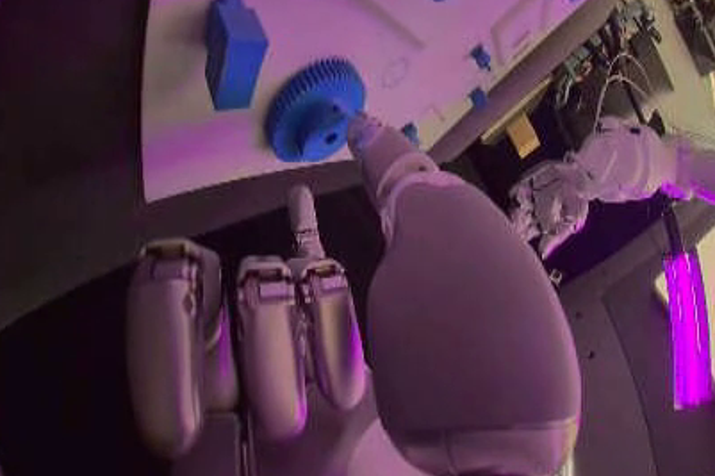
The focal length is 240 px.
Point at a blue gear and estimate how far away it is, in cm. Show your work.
Location: (309, 118)
Endpoints: (289, 161), (340, 59)
Apparent size = √((340 - 289)² + (161 - 59)²) = 114 px
True size ≈ 5.5 cm
Depth = focal length × true size / apparent size = 240 × 5.5 / 114 = 11.6 cm
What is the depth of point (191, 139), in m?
0.093
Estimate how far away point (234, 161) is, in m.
0.130
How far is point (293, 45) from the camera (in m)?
0.090
